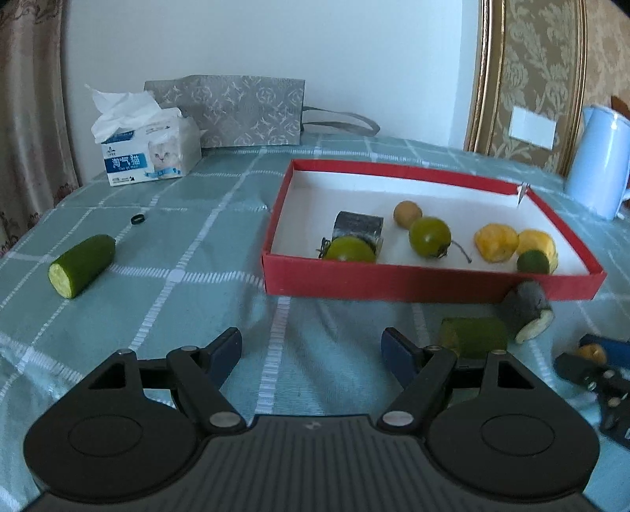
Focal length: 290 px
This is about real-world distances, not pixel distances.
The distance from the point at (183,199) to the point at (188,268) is 13.6 cm.
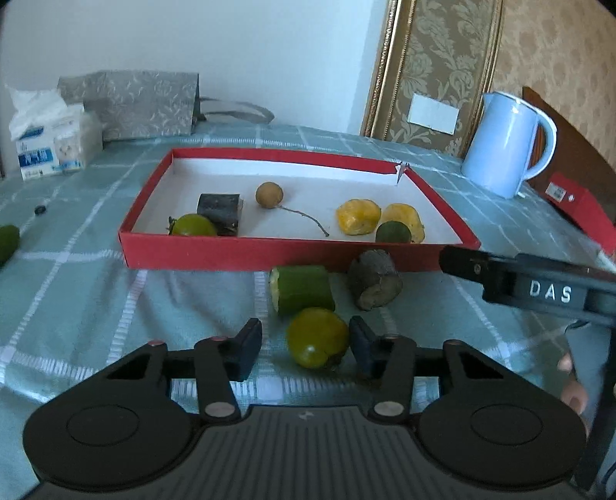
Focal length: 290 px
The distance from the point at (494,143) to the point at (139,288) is 69.0 cm.
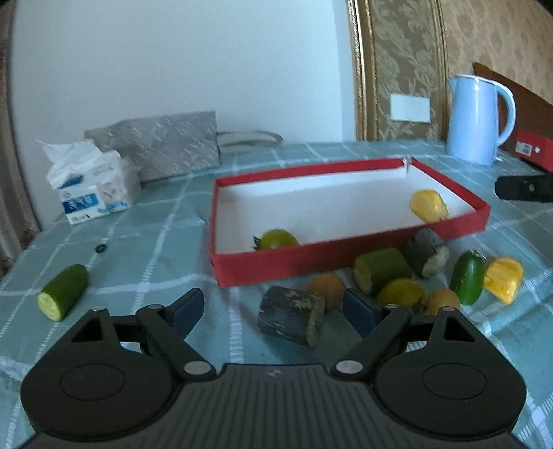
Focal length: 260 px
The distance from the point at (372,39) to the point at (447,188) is 60.6 cm.
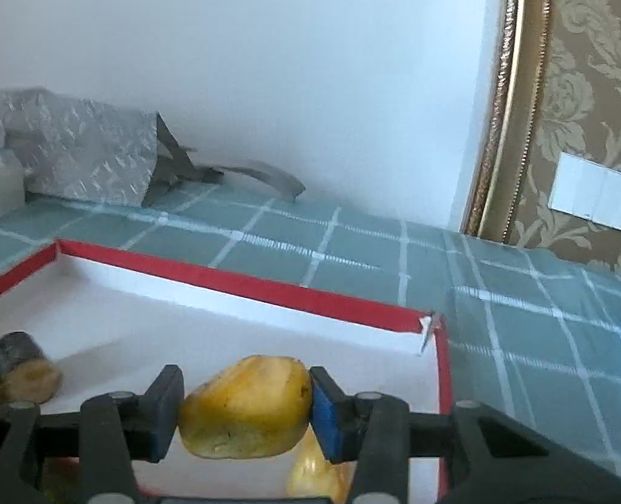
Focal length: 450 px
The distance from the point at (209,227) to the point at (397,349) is 26.7 cm.
